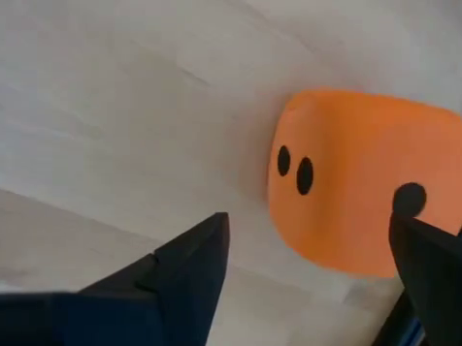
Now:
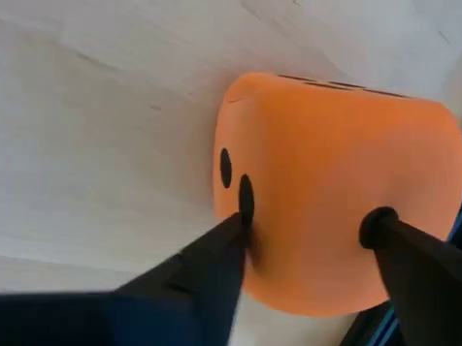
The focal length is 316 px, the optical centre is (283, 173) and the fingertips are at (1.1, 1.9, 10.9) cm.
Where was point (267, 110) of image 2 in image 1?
[324, 107]
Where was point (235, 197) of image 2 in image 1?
[290, 176]
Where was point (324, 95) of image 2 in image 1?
[371, 100]
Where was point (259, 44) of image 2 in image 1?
[311, 71]
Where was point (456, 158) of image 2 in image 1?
out of view
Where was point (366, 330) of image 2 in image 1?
[397, 329]
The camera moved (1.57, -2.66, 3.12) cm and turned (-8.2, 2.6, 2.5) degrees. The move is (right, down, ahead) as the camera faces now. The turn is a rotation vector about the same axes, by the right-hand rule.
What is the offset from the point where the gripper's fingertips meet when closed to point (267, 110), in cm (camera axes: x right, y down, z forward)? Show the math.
In image 1: (324, 107)
Lens distortion: small
Without the rotation = (324, 107) rotated by (8.2, -2.6, -2.5) degrees = (307, 57)
Parallax in y = 57 − 110 = -53 px
Pixels from centre = 57 − 173 = -116 px
Depth = (focal length × move down − pixels from centre × move ahead) ÷ parallax = (316 × (-2.66) − (-116) × 3.12) ÷ (-53) = (-840.56 − (-361.92)) ÷ (-53) = -478.64 ÷ (-53) = 9.0 cm
Right of the camera = (x − centre x) × depth ÷ focal length = (267 − 283) × 9.0 ÷ 316 = -0.5 cm
Down from the camera = (y − centre y) × depth ÷ focal length = (110 − 173) × 9.0 ÷ 316 = -1.8 cm
Offset = (right, down, depth) − fingertips = (-0.5, -1.8, 9.0) − (1.1, 1.9, 10.9) = (-1.6, -3.7, -1.9) cm
Between the fingers? no
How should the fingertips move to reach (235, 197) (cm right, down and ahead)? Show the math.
In image 1: (290, 176)
Lens distortion: small
Without the rotation = (290, 176) rotated by (8.2, -2.6, -2.5) degrees = (275, 131)
Parallax in y = 131 − 197 = -66 px
Pixels from centre = 131 − 173 = -42 px
Depth = (focal length × move down − pixels from centre × move ahead) ÷ parallax = (316 × (-2.66) − (-42) × 3.12) ÷ (-66) = (-840.56 − (-131.04)) ÷ (-66) = -709.52 ÷ (-66) = 10.8 cm
Right of the camera = (x − centre x) × depth ÷ focal length = (235 − 283) × 10.8 ÷ 316 = -1.6 cm
Down from the camera = (y − centre y) × depth ÷ focal length = (197 − 173) × 10.8 ÷ 316 = 0.8 cm
Offset = (right, down, depth) − fingertips = (-1.6, 0.8, 10.8) − (1.1, 1.9, 10.9) = (-2.7, -1.1, -0.1) cm
Between the fingers? maybe
